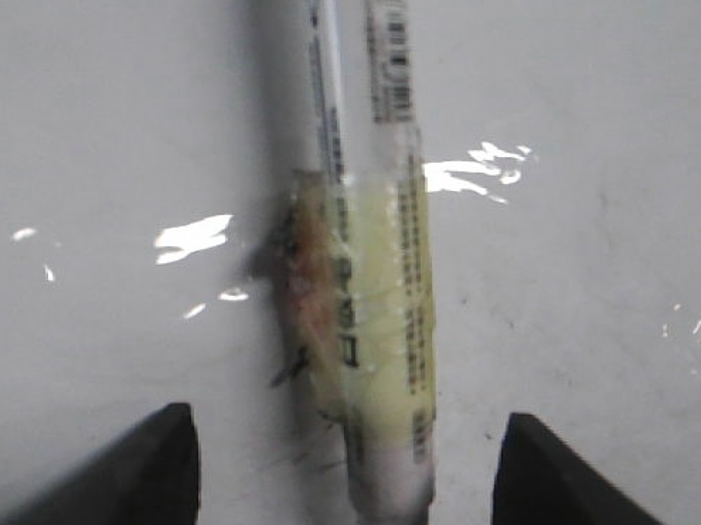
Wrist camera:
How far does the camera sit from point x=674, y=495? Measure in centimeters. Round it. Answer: About 20 cm from the camera.
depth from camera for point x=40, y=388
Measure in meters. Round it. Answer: 0.11 m or so.
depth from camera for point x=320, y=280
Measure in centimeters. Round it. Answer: Maybe 12 cm.
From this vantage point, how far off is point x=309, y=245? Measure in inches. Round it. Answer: Roughly 5 in from the viewpoint.
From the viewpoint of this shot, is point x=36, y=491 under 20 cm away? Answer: yes
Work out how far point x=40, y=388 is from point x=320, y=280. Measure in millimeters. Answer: ~48 mm
